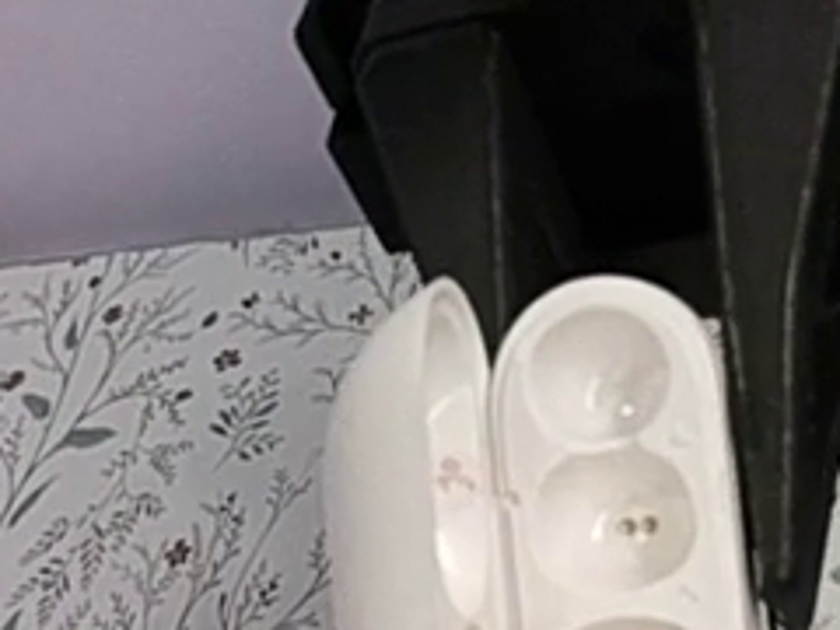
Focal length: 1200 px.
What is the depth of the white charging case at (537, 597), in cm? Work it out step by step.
Actual size ~ 3.9 cm
Endpoints: (338, 619), (746, 576)
Size in pixels = sqrt((746 - 338)**2 + (619 - 576)**2) = 410 px
Depth = focal length * actual size / size in pixels = 1200 * 3.9 / 410 = 11.4 cm
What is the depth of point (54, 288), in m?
0.71
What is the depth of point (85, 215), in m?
0.79
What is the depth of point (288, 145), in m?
0.73
